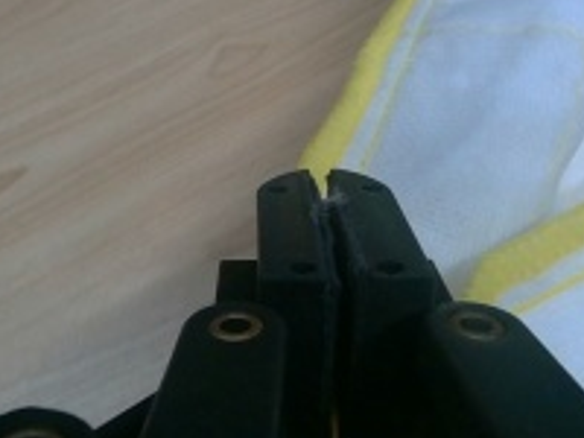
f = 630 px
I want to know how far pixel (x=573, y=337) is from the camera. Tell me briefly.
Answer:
Pixel (x=573, y=337) has a depth from the camera of 13.9 cm.
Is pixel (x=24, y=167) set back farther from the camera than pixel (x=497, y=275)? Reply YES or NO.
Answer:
YES
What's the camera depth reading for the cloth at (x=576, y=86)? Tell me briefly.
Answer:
The camera sees the cloth at (x=576, y=86) at a depth of 16.8 cm.
